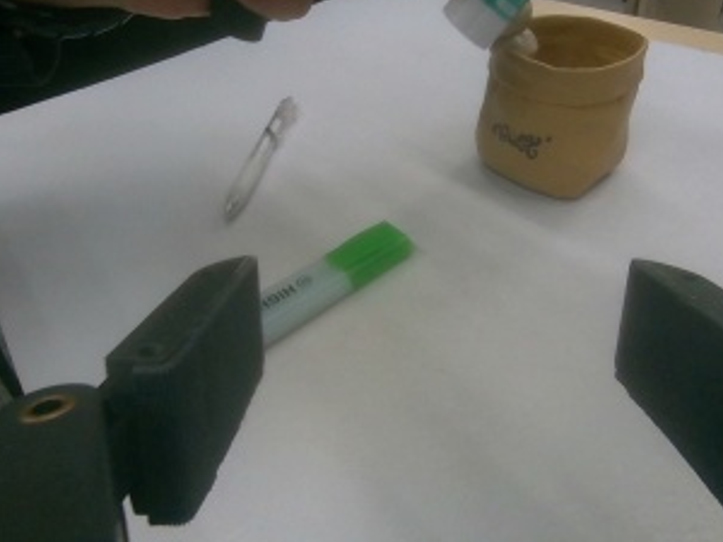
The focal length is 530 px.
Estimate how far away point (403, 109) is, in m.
0.394
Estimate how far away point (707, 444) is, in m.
0.078
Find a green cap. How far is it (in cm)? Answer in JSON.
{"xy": [379, 246], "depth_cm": 26.2}
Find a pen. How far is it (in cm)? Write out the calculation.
Location: (309, 292)
Opposite edges: (319, 263), (341, 298)
Apparent size = √((341 − 319)² + (298 − 263)²) = 41 px
Real size ≈ 2.0 cm
Depth = focal length × real size ÷ apparent size = 530 × 2.0 ÷ 41 = 25.9 cm
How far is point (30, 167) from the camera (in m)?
0.386
